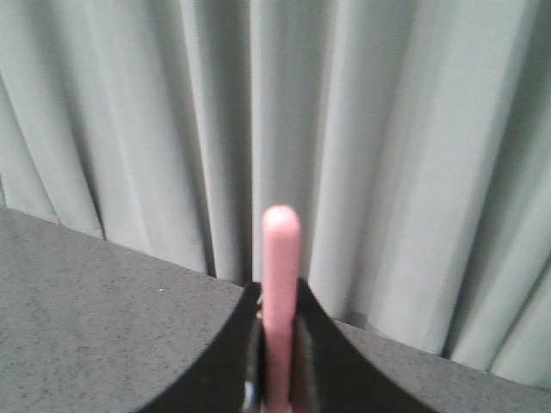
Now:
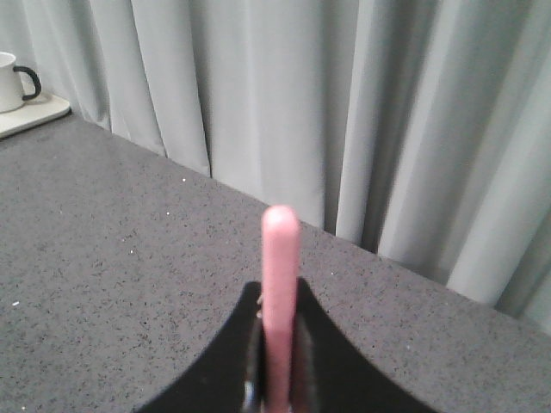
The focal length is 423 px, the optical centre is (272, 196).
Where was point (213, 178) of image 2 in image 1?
[106, 240]
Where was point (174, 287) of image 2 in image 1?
[71, 344]
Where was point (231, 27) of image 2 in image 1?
[104, 117]
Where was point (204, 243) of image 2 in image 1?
[98, 300]
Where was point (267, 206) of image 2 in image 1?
[156, 259]
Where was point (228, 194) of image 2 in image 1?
[121, 252]
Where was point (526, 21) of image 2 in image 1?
[313, 111]
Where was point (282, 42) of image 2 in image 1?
[145, 130]
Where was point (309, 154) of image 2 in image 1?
[183, 213]
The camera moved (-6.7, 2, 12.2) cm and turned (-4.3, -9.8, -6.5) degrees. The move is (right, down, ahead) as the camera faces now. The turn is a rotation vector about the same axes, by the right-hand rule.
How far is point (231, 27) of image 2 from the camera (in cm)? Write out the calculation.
Same point in image 1: (104, 117)
Lens distortion: small
Without the rotation = (104, 117) rotated by (4.3, 9.8, 6.5) degrees = (192, 74)
Parallax in y = 74 − 27 = 47 px
Pixels from centre = 74 − 196 = -122 px
Depth = (focal length × move down − pixels from centre × move ahead) / parallax = (423 × 2 − (-122) × 12.2) / 47 = (846 − (-1488.4)) / 47 = 2334.4 / 47 = 49.7 cm
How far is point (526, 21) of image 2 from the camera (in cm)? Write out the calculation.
Same point in image 1: (313, 111)
Lens distortion: small
Without the rotation = (313, 111) rotated by (4.3, 9.8, 6.5) degrees = (401, 84)
Parallax in x = 401 − 526 = -125 px
Pixels from centre = 401 − 272 = 129 px
Depth = (focal length × move right − pixels from centre × move ahead) / parallax = (423 × (-6.7) − 129 × 12.2) / (-125) = (-2834.1 − 1573.8) / (-125) = -4407.9 / (-125) = 35.3 cm
